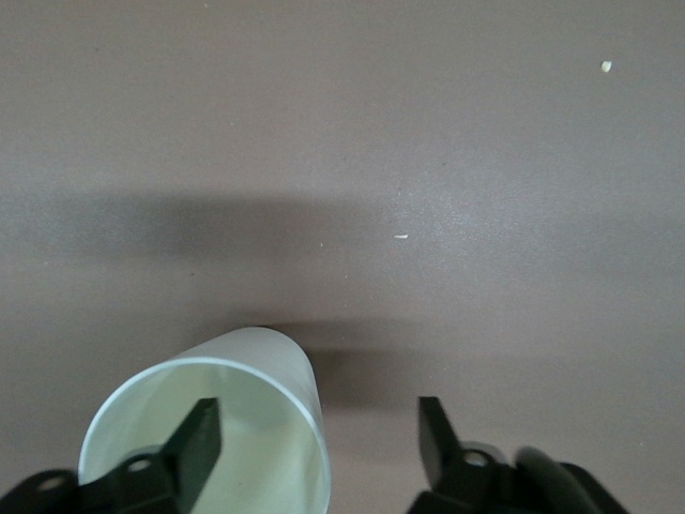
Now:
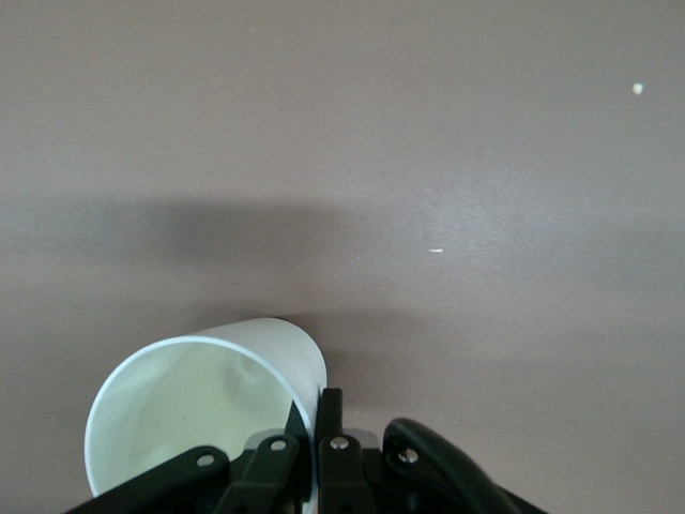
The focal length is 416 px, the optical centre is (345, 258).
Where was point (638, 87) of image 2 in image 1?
[607, 65]
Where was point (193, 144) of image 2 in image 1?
[147, 128]
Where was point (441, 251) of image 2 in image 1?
[407, 236]
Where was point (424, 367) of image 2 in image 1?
[391, 357]
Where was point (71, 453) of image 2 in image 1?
[26, 453]
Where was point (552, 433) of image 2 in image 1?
[523, 422]
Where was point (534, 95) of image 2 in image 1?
[501, 74]
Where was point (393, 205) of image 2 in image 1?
[356, 189]
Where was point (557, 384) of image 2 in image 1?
[527, 372]
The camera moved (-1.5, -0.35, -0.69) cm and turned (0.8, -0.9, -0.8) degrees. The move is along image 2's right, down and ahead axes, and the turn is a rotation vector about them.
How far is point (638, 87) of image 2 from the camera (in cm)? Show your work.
In image 1: (607, 65)
Lens distortion: small
Corrected for the turn = (607, 65) rotated by (-0.8, 0.9, 0.8) degrees = (617, 74)
Shift in x = 617 − 638 = -21 px
Pixels from centre = 617 − 345 = 272 px
Depth = (focal length × move right − pixels from centre × move ahead) ÷ shift = (416 × (-1.5) − 272 × (-0.69)) ÷ (-21) = (-624 − (-187.68)) ÷ (-21) = -436.32 ÷ (-21) = 20.8 cm
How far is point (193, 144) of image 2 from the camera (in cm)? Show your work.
In image 1: (147, 128)
Lens distortion: small
Corrected for the turn = (147, 128) rotated by (-0.8, 0.9, 0.8) degrees = (158, 133)
Shift in x = 158 − 193 = -35 px
Pixels from centre = 158 − 345 = -187 px
Depth = (focal length × move right − pixels from centre × move ahead) ÷ shift = (416 × (-1.5) − (-187) × (-0.69)) ÷ (-35) = (-624 − 129.03) ÷ (-35) = -753.03 ÷ (-35) = 21.5 cm
